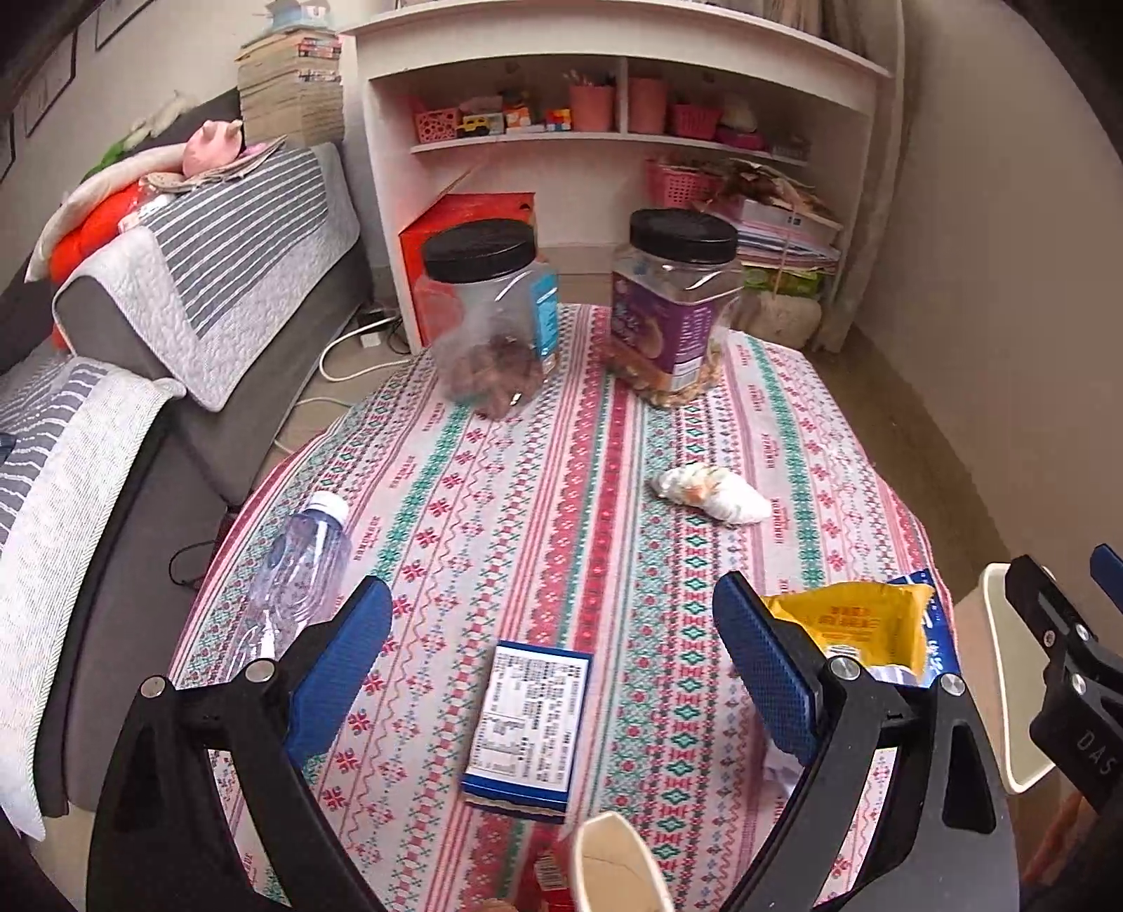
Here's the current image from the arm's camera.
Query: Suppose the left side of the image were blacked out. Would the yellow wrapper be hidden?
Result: No.
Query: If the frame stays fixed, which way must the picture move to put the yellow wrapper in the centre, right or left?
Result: Left.
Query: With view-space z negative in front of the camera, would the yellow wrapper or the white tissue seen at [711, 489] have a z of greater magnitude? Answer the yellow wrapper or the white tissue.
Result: The white tissue.
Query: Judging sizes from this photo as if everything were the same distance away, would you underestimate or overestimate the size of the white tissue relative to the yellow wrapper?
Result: Underestimate.
